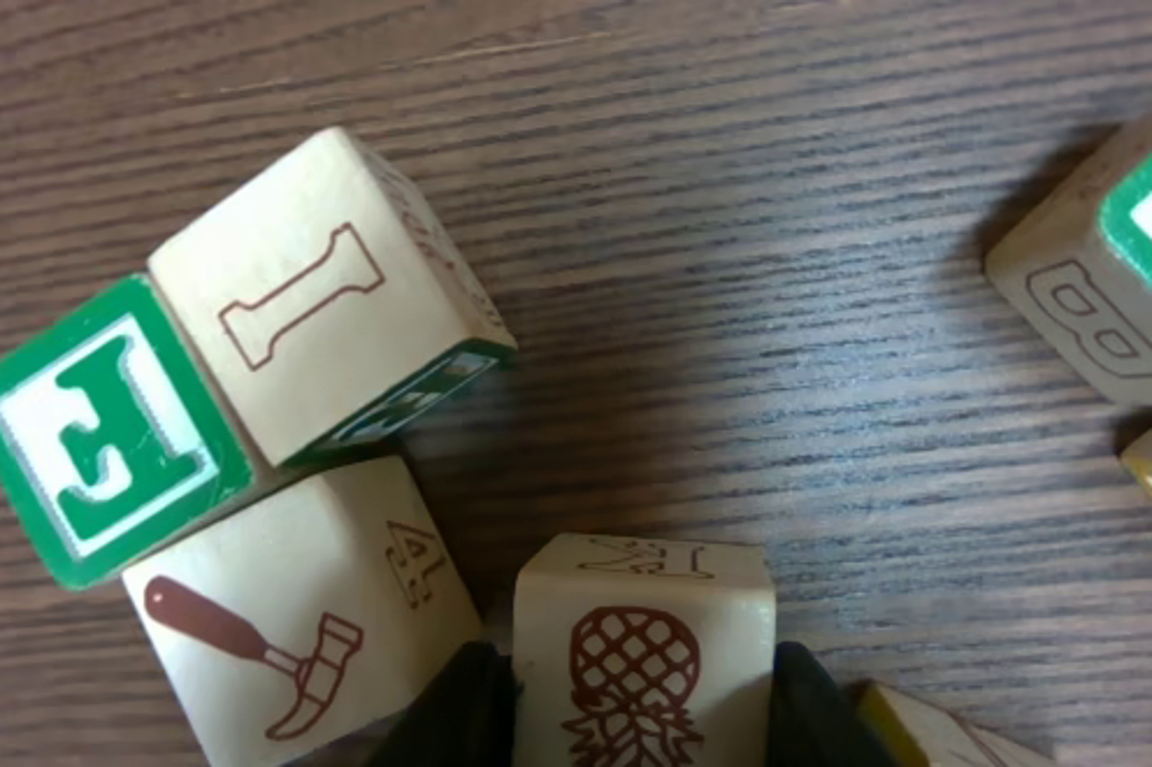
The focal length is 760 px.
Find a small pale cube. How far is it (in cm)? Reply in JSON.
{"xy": [319, 287], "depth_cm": 8.9}
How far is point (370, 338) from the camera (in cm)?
8.8
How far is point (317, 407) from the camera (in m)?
0.089
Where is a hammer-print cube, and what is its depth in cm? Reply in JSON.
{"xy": [303, 605], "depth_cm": 9.1}
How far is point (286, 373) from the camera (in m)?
0.089
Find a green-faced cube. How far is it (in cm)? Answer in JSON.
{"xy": [112, 449], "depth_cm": 9.1}
